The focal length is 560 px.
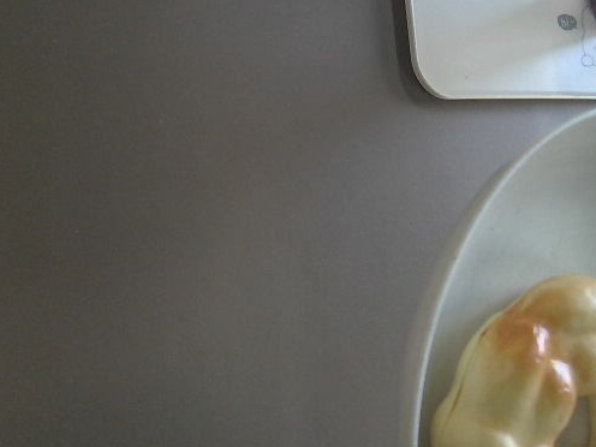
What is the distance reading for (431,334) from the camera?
16.0cm

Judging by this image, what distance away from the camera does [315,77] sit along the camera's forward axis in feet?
1.370

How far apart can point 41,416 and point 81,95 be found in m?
0.192

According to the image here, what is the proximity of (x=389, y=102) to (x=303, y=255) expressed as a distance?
0.145 m

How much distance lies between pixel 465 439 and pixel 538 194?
0.086 metres

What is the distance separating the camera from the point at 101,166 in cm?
35.1

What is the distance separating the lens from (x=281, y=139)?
1.327 ft

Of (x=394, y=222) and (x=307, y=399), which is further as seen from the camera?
(x=394, y=222)

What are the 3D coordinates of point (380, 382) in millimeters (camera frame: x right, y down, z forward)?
(64, 123, 433)

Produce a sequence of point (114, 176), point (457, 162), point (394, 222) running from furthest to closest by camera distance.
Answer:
1. point (457, 162)
2. point (394, 222)
3. point (114, 176)

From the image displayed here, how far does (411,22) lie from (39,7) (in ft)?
0.903

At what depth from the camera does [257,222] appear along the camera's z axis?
39.4 cm

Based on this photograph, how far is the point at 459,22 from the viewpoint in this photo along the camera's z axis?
0.479 m

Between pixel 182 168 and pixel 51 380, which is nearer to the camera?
pixel 51 380

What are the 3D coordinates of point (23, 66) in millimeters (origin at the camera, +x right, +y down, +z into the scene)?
(-162, -93, 334)

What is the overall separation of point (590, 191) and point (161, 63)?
27.5cm

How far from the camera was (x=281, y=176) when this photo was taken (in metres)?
0.404

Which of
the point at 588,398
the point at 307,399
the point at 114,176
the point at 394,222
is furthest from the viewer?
the point at 394,222

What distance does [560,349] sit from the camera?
170 mm

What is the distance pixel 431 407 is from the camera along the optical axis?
171 millimetres

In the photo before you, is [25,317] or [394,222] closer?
[25,317]

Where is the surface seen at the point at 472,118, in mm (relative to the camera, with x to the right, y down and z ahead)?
(154, -93, 483)

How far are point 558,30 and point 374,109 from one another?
23.7 centimetres
